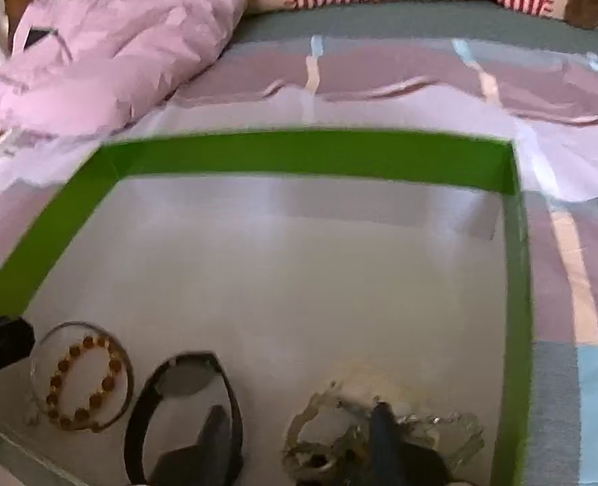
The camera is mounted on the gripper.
At which pixel can you see a crumpled pink quilt, and how far away, in centimeters?
(133, 22), 49 centimeters
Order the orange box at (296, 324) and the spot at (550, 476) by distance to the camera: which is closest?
not found
Quick one: depth of the green-walled box at (53, 250)? A rough figure will do.
approximately 24 centimeters
Locate a black watch with one point.
(184, 404)
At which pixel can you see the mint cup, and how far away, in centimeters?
not in the image
